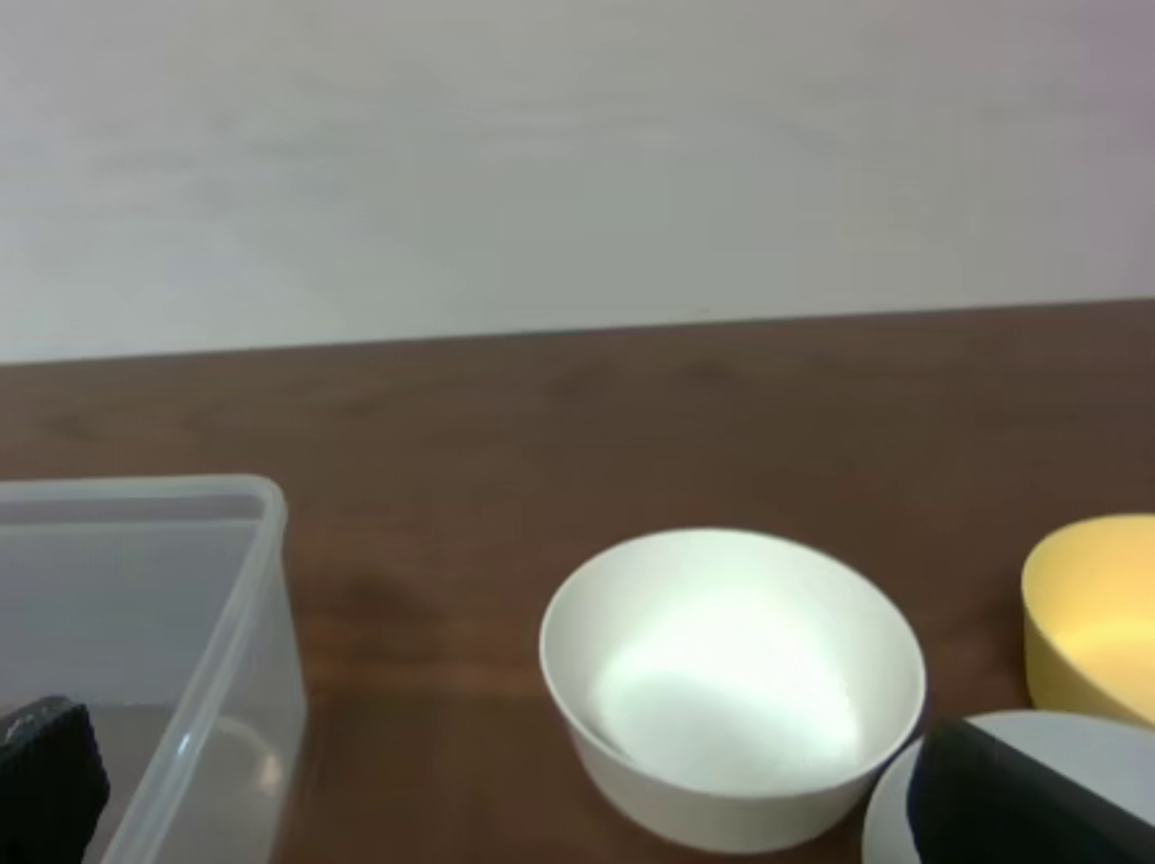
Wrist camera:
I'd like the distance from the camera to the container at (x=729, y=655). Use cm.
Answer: 32.7 cm.
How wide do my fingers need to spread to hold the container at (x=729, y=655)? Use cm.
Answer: 11.8 cm.
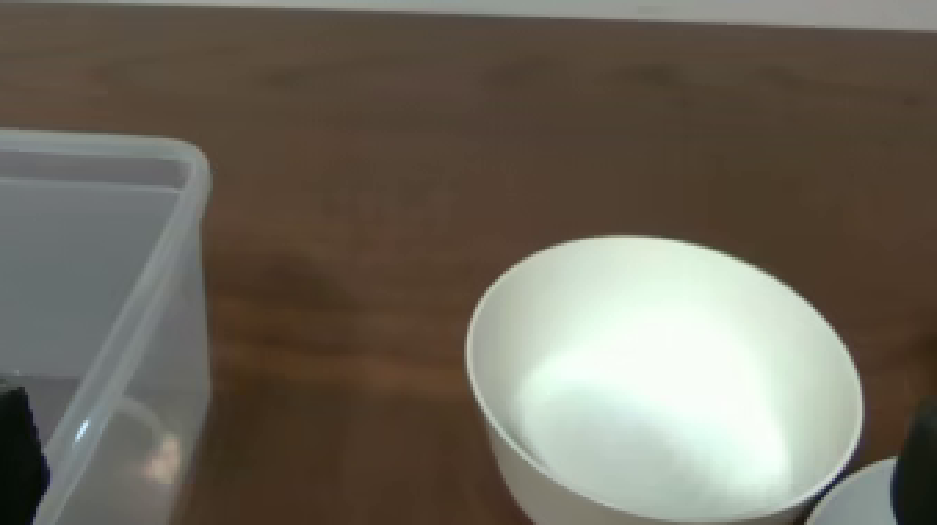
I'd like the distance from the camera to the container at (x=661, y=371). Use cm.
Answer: 32.9 cm.
